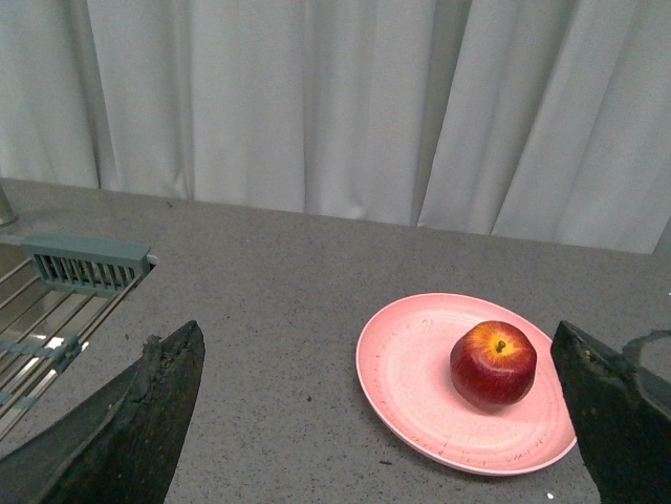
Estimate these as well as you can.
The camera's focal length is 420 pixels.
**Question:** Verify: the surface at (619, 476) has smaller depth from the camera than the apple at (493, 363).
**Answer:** yep

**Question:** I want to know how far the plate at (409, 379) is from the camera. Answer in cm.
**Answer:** about 43.9 centimetres

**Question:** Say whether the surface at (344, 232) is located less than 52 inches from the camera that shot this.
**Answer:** yep

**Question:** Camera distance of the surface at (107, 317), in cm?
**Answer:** about 53.3 centimetres

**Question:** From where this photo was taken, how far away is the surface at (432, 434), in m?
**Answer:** about 0.389 metres

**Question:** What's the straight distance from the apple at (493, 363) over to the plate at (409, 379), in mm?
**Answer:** about 96 millimetres

